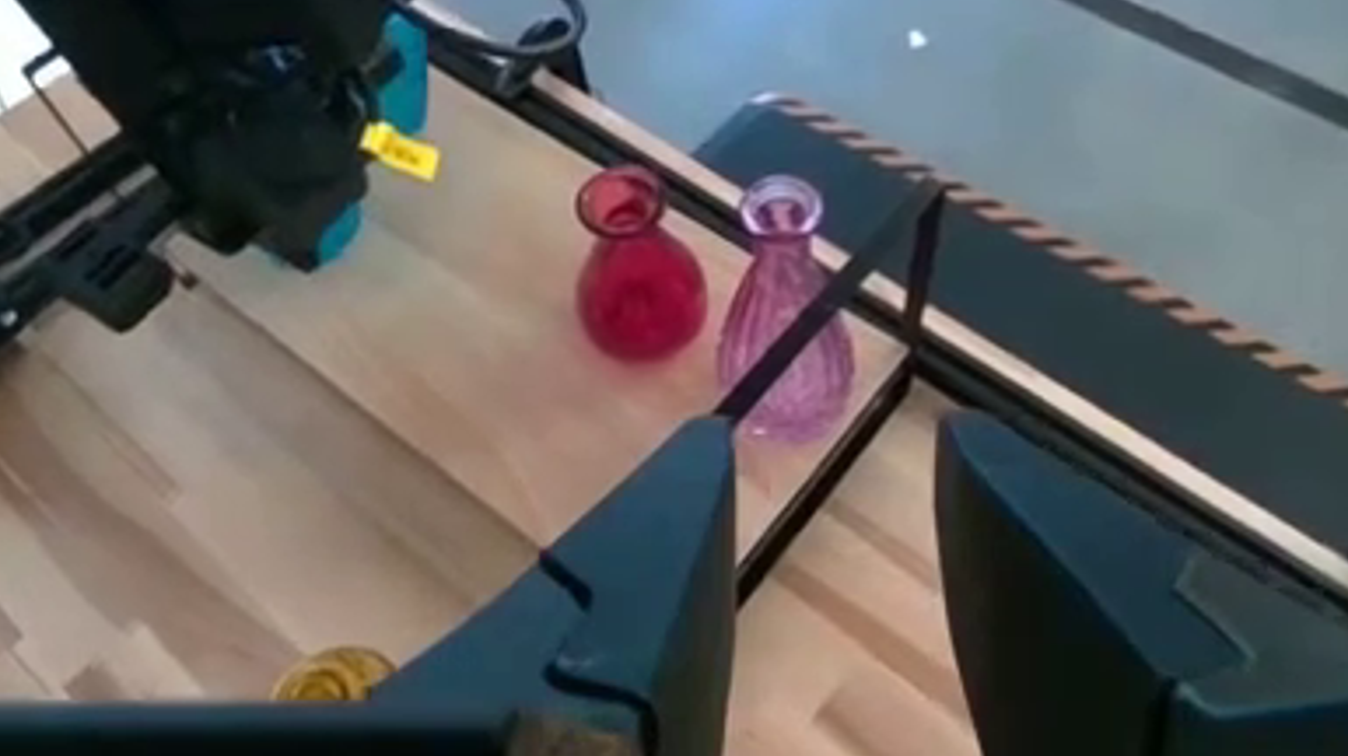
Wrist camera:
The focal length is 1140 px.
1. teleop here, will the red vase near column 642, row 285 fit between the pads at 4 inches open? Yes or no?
Yes
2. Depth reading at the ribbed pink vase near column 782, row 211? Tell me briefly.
It's about 18.6 inches away.
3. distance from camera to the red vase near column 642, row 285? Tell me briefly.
About 22.2 inches from the camera.
